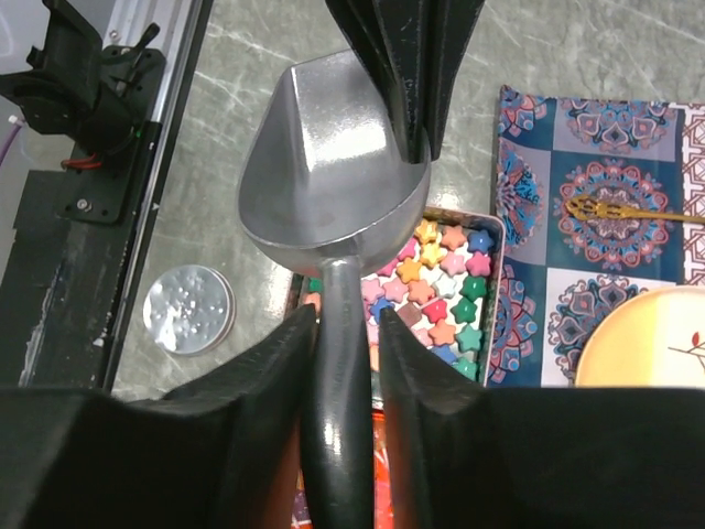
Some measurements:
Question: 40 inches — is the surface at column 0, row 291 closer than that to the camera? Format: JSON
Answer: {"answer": true}

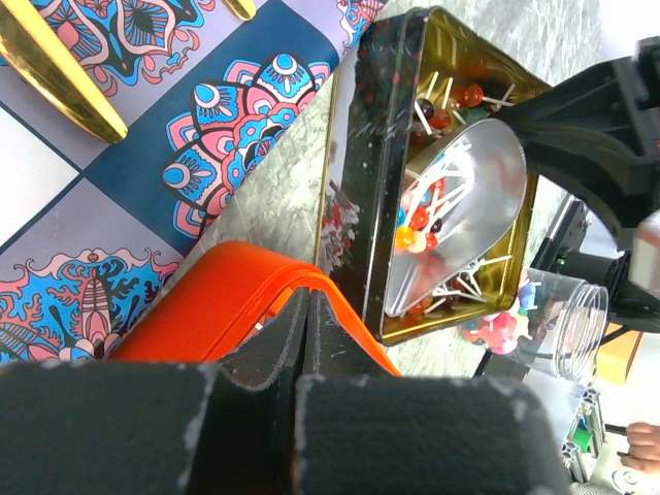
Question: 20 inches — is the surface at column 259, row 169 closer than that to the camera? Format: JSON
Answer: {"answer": true}

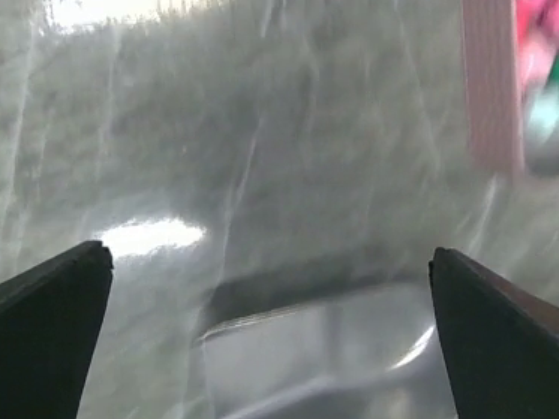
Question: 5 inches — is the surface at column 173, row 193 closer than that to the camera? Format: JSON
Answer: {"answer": false}

